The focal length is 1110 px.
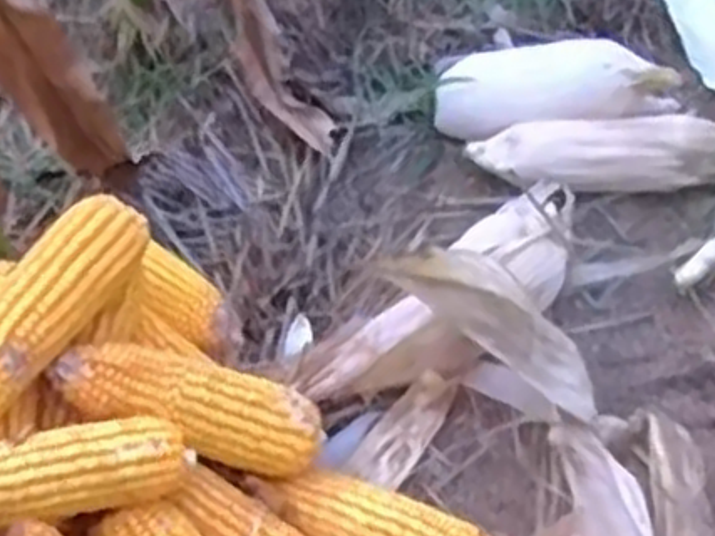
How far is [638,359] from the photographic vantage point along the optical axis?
94.1 cm

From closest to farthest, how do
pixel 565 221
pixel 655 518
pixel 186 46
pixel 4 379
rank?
pixel 4 379 < pixel 655 518 < pixel 565 221 < pixel 186 46

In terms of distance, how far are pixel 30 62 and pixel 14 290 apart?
0.197m

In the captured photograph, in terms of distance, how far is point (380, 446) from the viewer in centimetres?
89.2

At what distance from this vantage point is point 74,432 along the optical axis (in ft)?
2.295

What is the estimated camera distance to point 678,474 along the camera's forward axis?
786mm

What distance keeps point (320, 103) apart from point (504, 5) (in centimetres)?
24.5

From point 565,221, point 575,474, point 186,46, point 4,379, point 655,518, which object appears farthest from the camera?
point 186,46

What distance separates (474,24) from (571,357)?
485 millimetres

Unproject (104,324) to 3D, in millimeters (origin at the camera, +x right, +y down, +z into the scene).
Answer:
(-182, 41, 815)

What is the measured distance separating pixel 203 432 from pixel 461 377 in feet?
0.753

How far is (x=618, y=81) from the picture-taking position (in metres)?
1.034

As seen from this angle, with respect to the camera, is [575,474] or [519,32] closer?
[575,474]

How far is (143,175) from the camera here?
1.057 m

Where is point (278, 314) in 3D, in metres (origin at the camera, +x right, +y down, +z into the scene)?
(-0.065, 0.038, 0.923)

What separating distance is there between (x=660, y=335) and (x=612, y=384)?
74mm

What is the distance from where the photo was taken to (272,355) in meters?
0.908

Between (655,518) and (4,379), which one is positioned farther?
(655,518)

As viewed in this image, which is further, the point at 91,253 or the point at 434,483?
the point at 434,483

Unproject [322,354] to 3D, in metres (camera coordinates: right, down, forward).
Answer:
(-0.028, 0.069, 0.888)

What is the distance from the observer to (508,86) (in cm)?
106.4

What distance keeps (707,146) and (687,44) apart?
152 millimetres

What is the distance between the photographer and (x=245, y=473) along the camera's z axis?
0.810 meters
